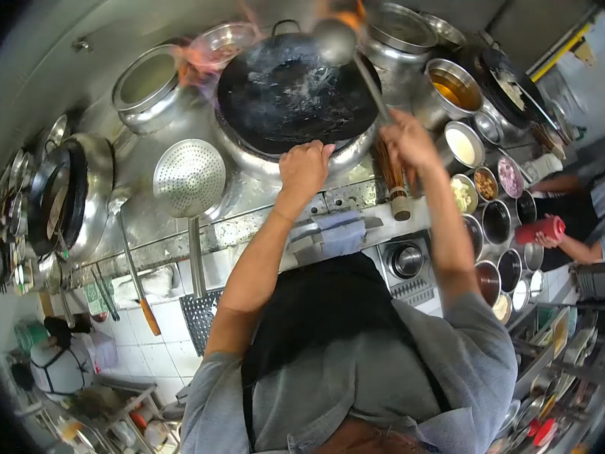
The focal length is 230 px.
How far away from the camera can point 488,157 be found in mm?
709

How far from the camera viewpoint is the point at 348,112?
57.0 centimetres

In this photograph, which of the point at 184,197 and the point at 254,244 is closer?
the point at 254,244

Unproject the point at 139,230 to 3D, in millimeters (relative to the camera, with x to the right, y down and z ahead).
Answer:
(-548, 16, 643)

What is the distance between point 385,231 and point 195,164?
577mm

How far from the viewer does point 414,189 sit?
14.38 inches

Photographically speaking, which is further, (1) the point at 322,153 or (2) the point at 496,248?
(2) the point at 496,248

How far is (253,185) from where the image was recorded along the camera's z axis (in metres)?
0.668

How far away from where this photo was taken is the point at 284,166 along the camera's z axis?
1.387 feet

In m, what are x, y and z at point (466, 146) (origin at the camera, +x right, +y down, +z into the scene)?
(0.553, -0.268, 0.611)

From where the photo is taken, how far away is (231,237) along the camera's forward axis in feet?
2.144

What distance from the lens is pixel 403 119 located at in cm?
36.7

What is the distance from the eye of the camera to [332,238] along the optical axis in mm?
571

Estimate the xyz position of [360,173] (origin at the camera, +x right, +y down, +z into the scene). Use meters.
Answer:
(0.177, -0.165, 0.690)

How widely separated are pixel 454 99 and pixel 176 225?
0.983 m

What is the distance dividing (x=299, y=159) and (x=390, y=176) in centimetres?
32.1

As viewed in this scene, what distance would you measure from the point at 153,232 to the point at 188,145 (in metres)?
0.302

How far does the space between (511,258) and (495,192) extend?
24.0cm

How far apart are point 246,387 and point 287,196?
308 millimetres

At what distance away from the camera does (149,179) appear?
67.1 centimetres

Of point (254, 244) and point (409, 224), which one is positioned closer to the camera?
point (254, 244)
